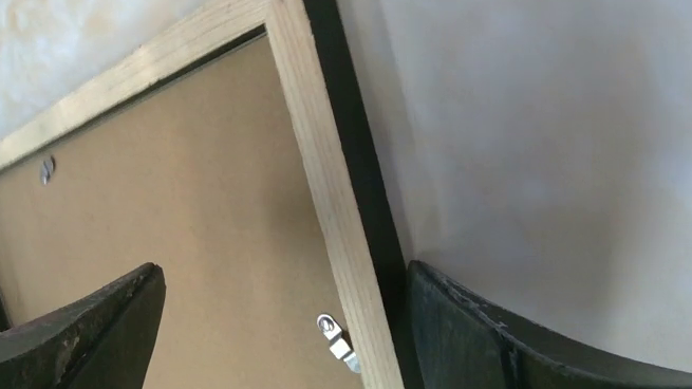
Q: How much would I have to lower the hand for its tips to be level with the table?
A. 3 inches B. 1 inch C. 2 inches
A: B
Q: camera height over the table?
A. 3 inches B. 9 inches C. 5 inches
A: C
